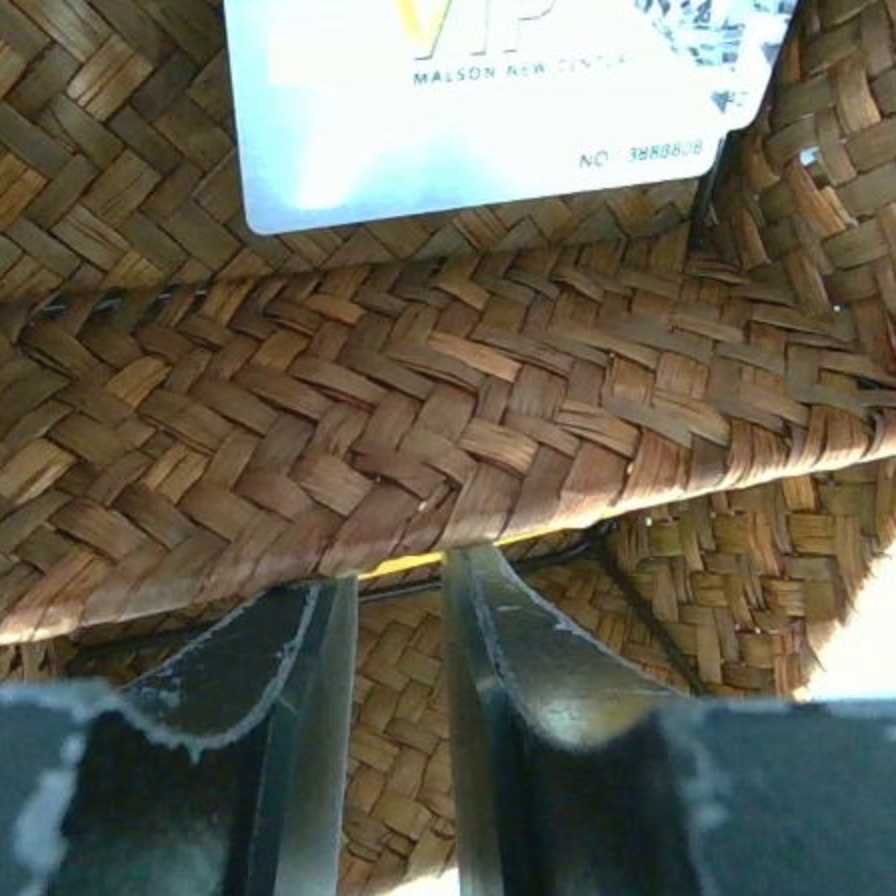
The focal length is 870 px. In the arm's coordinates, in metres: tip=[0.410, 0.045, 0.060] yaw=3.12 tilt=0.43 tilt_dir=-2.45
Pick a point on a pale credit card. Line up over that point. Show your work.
Pale credit card: at (469, 71)
Where the gripper would land: (324, 383)
Gap right in the picture ≈ 0.019 m
Gap up in the picture ≈ 0.069 m
Picture right, in the arm's axes = (cos(yaw), sin(yaw)) = (cos(3.12), sin(3.12)) = (-1.000, 0.022)
Picture up, in the arm's axes = (-sin(yaw), cos(yaw)) = (-0.022, -1.000)
Move = gap right * picture right + gap up * picture up = 0.019 * (-1.000, 0.022) + 0.069 * (-0.022, -1.000) = (-0.021, -0.069) m
New position = tip + move = (0.410, 0.045) + (-0.021, -0.069) = (0.389, -0.024) m
Length of the move = sqrt((-0.021)^2 + (-0.069)^2) = 0.072 m
Lined up to begin with (within 0.02 m)? 0.072 >= 0.02, so no
